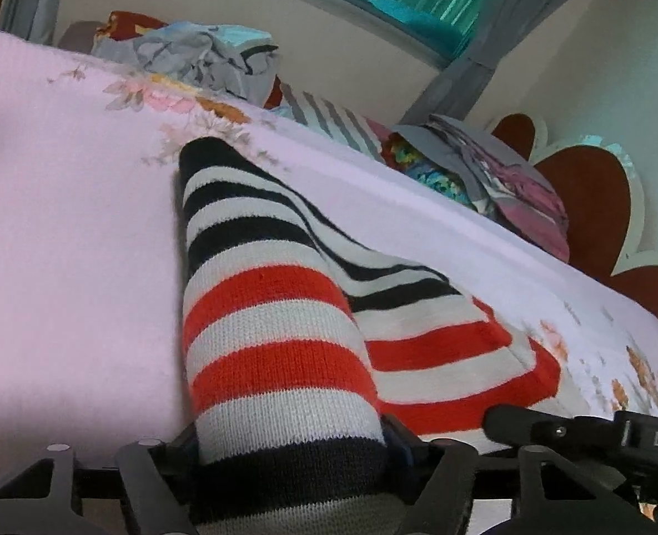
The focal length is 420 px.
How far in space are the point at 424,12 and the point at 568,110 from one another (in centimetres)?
82.7

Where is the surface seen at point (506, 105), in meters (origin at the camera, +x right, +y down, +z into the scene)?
(0.931, -0.873, 1.936)

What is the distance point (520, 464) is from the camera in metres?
0.082

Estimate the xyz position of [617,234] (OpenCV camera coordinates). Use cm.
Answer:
(111.6, -16.6, 133.0)

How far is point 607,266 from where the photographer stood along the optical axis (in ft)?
4.413

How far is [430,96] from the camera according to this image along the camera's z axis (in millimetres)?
1833

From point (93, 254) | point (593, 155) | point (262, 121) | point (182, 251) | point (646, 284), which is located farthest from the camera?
point (593, 155)

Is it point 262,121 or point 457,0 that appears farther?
point 457,0

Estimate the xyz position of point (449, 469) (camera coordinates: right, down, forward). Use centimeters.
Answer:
(2.8, 4.5, 8.3)

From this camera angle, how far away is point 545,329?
42.5 cm

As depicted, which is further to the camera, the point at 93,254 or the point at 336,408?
the point at 93,254

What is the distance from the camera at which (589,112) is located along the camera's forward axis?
5.220 ft

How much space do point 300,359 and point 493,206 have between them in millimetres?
1136

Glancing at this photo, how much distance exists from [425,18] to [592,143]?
963 mm

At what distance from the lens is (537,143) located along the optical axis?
174.1 centimetres

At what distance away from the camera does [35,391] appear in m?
0.119

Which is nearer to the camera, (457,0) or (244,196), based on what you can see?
(244,196)

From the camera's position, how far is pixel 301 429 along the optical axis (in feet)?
0.371

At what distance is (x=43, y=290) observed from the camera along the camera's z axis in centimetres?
14.9

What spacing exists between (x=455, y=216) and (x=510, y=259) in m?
0.097

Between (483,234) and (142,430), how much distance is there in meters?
0.485

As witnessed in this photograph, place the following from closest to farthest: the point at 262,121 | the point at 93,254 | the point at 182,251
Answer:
the point at 93,254
the point at 182,251
the point at 262,121
